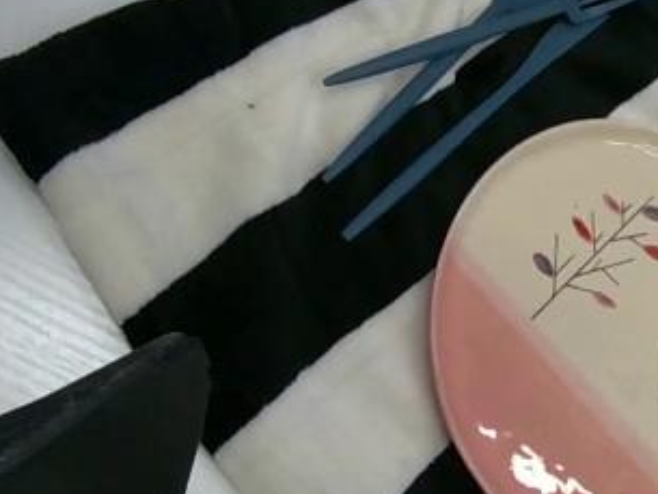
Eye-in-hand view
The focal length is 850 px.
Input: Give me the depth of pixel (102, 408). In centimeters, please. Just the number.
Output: 11
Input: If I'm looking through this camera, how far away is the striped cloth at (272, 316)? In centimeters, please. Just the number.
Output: 34
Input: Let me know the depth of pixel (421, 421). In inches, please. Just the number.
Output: 13
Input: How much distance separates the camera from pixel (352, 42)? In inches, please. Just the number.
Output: 15
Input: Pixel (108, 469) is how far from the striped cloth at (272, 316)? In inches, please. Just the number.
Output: 9
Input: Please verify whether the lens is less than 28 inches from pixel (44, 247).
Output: yep
